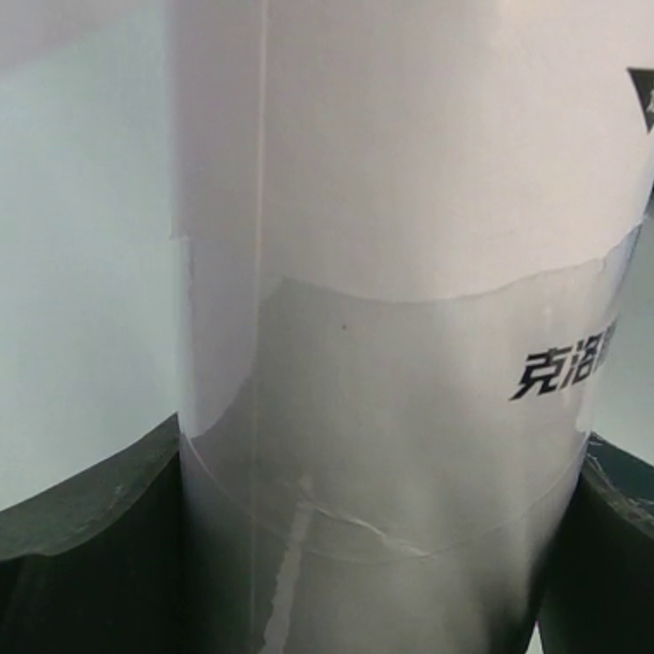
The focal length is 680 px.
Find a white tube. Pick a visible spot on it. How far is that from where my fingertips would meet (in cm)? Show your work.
Where the fingertips would meet: at (373, 411), depth ≈ 14.9 cm
White tube: at (394, 171), depth ≈ 6.6 cm
Ahead = object depth - fingertip depth = 6.6 - 14.9 = -8.3 cm
Right of the fingertips ≈ 0.3 cm
Down from the fingertips ≈ -3.3 cm
Distance = √(ahead² + right² + down²) = √((-8.3)² + 0.3² + (-3.3)²) = 8.9 cm
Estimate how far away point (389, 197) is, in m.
0.067
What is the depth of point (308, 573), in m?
0.087
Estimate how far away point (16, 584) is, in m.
0.068
